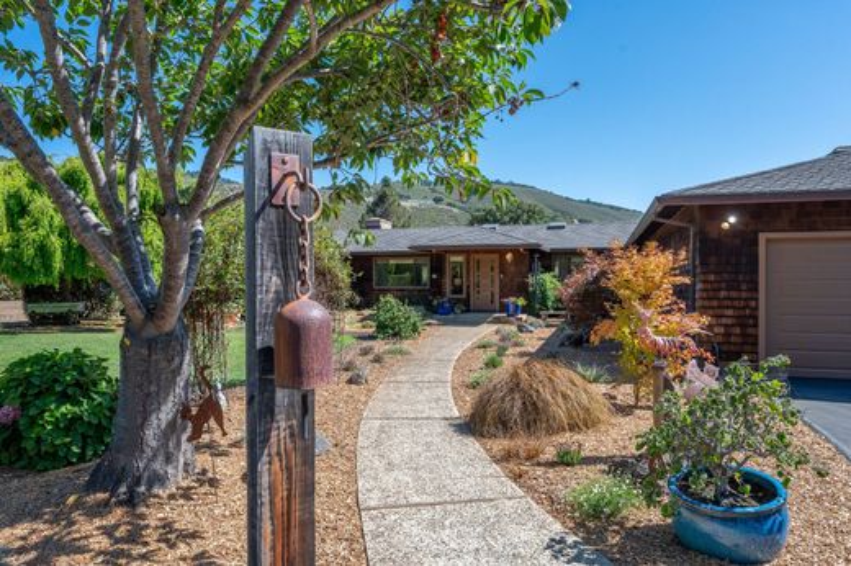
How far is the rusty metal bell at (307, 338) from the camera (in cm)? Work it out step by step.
Edge pixels: (303, 297), (303, 390)
True span ~ 29.8 cm
Span in pixels = 390 - 297 = 93 px
Focal length ~ 520 px
Distance from the camera = focal length * true span / span in pixels = 520 * 29.8 / 93 = 166.6 cm
